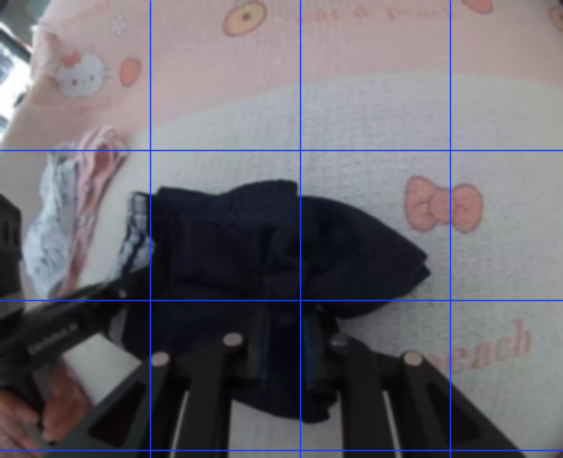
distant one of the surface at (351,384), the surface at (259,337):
surface at (259,337)
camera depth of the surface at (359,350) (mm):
74
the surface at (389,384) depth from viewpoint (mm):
66
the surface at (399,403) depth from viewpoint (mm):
58
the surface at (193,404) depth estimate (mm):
50
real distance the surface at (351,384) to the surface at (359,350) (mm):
17
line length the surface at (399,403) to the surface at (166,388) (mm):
79
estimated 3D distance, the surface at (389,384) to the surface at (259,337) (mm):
53
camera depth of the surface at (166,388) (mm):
59
